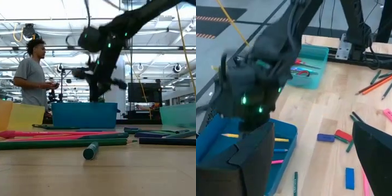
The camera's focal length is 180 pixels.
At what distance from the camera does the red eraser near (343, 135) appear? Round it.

0.51 metres

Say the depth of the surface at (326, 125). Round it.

0.55 metres

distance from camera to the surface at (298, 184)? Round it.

0.44 metres

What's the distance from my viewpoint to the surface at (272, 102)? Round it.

0.36 metres

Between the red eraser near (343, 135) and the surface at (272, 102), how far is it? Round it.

0.26 metres

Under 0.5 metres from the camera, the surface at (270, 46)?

yep

